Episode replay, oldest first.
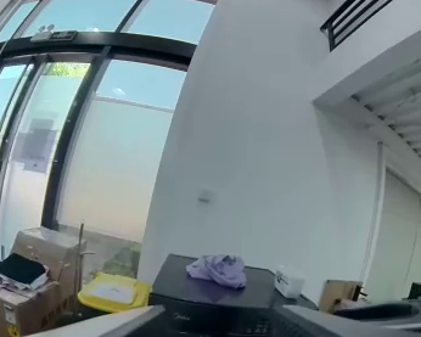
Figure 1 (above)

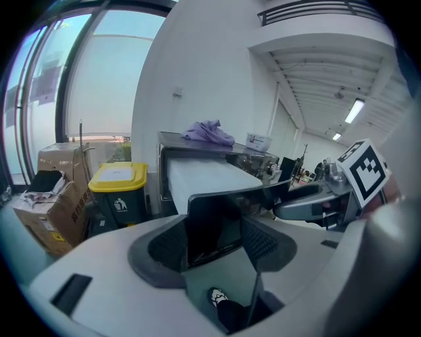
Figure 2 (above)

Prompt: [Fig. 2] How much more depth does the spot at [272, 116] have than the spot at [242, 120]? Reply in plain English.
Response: 1.4 feet farther.

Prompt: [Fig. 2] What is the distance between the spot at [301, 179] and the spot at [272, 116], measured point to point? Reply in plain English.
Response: Estimated: 13.1 feet.

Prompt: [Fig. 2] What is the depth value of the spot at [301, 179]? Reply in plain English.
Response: I'd estimate 12.4 feet.

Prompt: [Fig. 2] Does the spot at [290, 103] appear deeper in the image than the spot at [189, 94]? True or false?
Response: True

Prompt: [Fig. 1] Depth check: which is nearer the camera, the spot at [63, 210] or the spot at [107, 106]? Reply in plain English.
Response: The spot at [63, 210] is closer.

